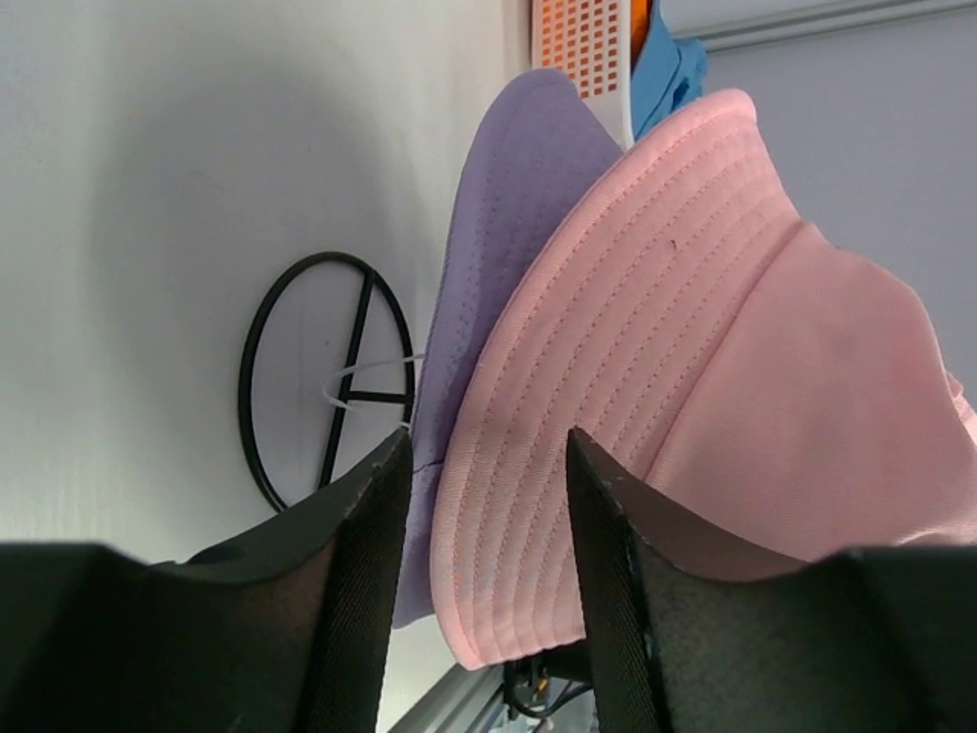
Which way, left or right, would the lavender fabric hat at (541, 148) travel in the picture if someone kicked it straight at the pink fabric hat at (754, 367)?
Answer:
Right.
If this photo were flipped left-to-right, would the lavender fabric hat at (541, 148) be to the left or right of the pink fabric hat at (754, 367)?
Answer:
Right.
